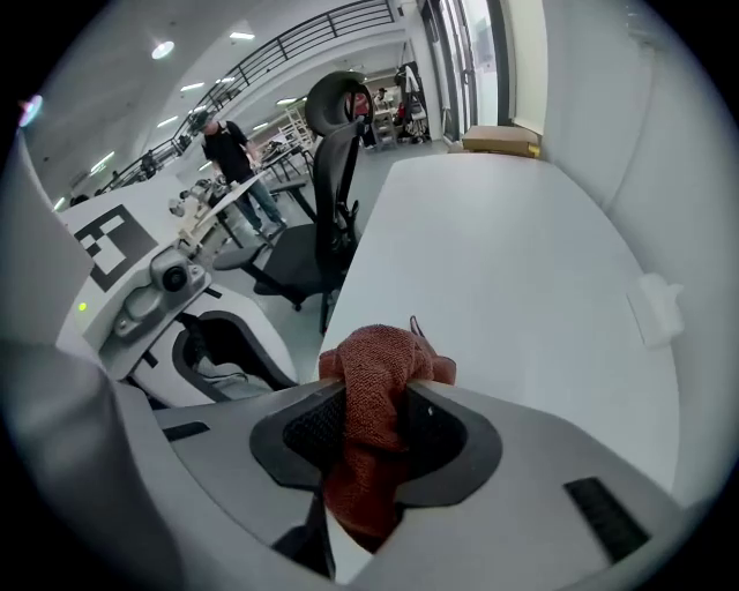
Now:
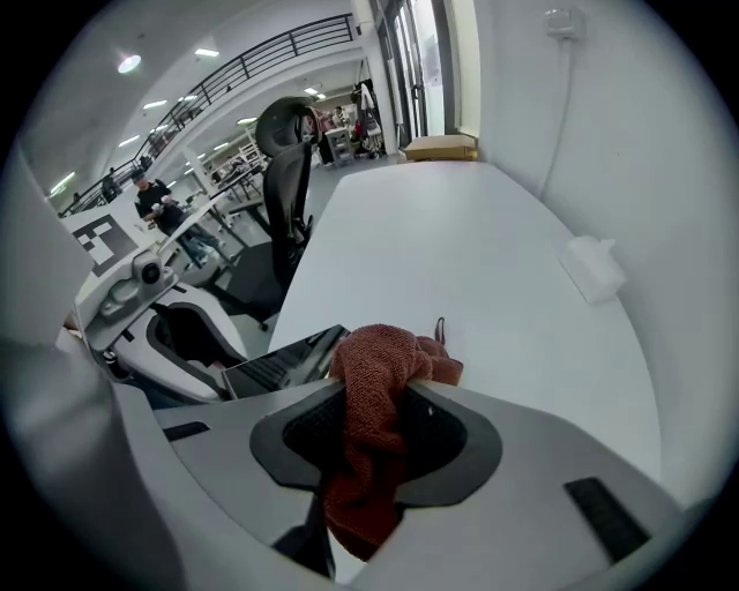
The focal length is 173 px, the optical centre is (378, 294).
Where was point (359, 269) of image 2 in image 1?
[424, 274]
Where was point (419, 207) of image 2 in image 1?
[487, 206]
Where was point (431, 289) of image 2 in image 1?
[506, 309]
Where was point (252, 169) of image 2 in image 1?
[292, 149]
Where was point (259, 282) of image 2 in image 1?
[297, 264]
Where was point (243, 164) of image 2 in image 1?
[282, 144]
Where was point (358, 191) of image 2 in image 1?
[414, 179]
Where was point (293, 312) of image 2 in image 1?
[347, 315]
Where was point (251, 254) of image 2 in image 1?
[290, 235]
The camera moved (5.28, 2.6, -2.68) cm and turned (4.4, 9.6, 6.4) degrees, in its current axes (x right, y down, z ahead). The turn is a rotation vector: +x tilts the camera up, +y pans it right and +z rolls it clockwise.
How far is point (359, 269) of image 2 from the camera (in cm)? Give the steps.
In image 1: (424, 274)
Lens distortion: small
Without the rotation = (424, 274) rotated by (-4.4, -9.6, -6.4) degrees = (392, 285)
Shift in x = 392 - 359 = 33 px
Pixels from centre = 392 - 378 = 14 px
Depth = (focal length × move right - pixels from centre × move ahead) / shift = (173 × 5.28 - 14 × (-2.68)) / 33 = (913.44 - (-37.52)) / 33 = 950.96 / 33 = 28.8 cm
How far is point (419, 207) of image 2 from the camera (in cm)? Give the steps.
In image 1: (487, 206)
Lens distortion: too large to triangulate
Depth ≈ 36.9 cm
